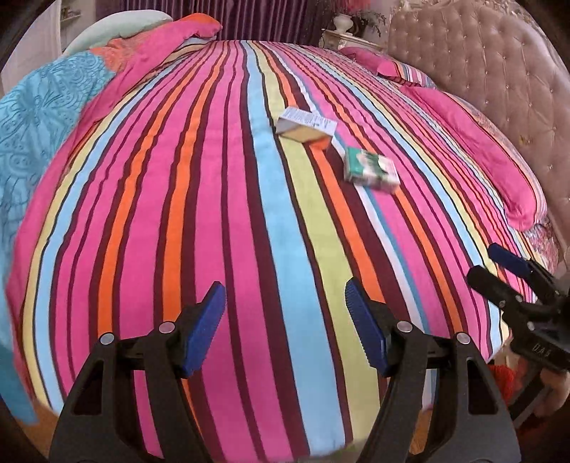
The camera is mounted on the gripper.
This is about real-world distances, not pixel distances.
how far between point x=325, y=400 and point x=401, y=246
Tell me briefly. 17.3 centimeters or so.
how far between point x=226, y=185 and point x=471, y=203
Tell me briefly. 42.6 centimeters or so.
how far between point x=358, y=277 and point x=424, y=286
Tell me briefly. 8.3 centimeters or so.
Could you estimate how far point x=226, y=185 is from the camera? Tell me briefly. 22.7 centimeters, roughly.
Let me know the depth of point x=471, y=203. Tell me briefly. Maybe 30.3 centimeters.
